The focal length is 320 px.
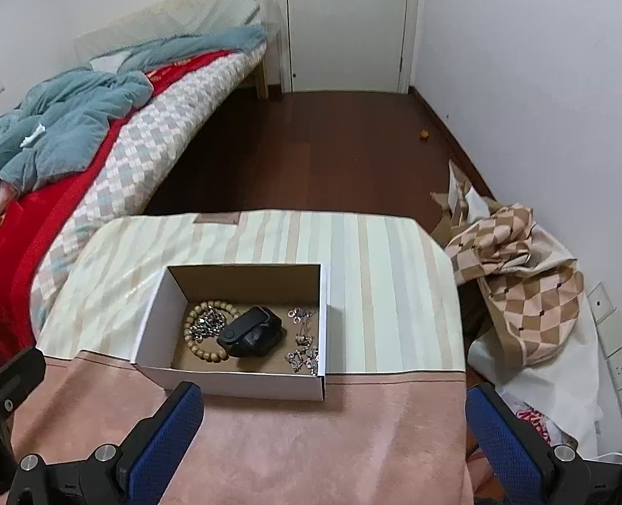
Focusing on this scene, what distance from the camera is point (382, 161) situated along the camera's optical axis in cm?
143.2

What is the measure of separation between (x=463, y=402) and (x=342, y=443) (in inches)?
5.30

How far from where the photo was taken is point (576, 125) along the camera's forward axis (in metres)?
0.576

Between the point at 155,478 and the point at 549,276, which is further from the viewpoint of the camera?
the point at 549,276

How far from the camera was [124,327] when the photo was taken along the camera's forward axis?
343mm

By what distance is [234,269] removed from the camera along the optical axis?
12.82 inches

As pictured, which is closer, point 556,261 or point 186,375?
point 186,375

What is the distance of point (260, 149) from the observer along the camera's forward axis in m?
1.545

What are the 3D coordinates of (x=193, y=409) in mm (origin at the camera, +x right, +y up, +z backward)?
(-41, -52, -93)

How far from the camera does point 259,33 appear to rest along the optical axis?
1.542m

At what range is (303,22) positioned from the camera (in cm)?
175.5

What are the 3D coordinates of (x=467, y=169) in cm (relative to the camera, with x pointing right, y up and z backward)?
(72.1, 40.9, -132.5)

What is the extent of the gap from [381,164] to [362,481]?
4.448 ft

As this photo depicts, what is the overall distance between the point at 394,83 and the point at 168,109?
183.7 cm

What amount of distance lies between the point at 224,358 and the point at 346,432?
150 mm

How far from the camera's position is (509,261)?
0.642 meters

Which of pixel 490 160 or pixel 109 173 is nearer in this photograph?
pixel 109 173

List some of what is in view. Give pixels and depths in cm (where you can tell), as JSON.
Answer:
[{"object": "white cardboard box", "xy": [229, 385], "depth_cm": 26.4}, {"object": "black watch", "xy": [252, 339], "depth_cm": 30.0}, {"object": "door", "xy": [347, 13]}, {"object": "silver chain", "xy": [211, 324]}, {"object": "wooden bead bracelet", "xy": [208, 354]}]
